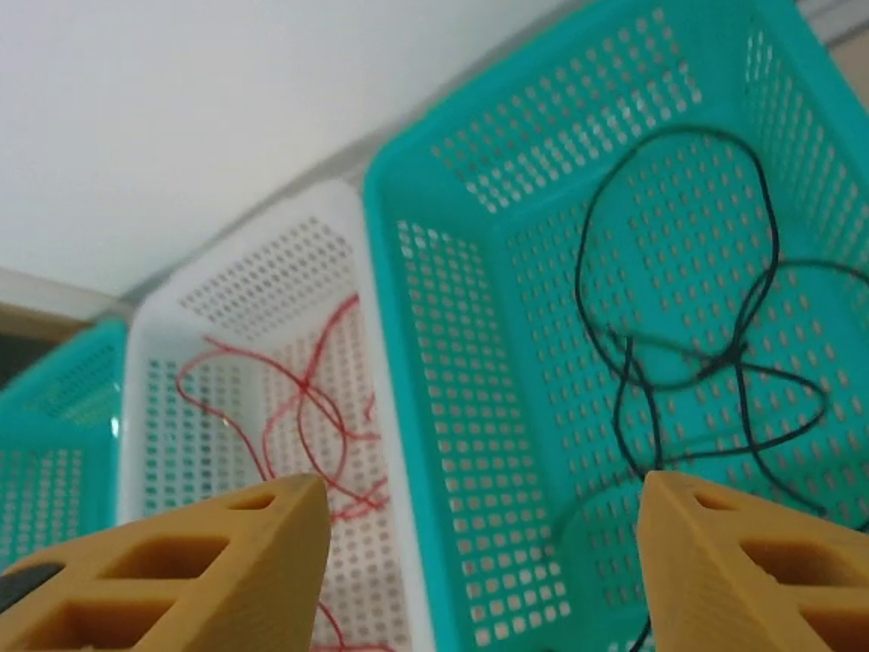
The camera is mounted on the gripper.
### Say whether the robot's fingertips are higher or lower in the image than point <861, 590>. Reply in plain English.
The robot's fingertips are higher in the image.

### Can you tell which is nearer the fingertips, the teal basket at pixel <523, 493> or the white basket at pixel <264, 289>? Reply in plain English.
Should be the teal basket.

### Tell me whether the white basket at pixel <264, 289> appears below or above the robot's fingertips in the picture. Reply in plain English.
In the picture, the white basket at pixel <264, 289> is above the robot's fingertips.

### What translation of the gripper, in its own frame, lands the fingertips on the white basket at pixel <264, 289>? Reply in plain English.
It's 18.7 cm left, 15.6 cm down and 37.4 cm forward in the gripper's frame.

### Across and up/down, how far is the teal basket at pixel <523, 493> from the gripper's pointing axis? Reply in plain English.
In the gripper's own frame, pointing the fingers straight at the teal basket at pixel <523, 493> calls for a shift of 2.2 cm right and 20.1 cm down.

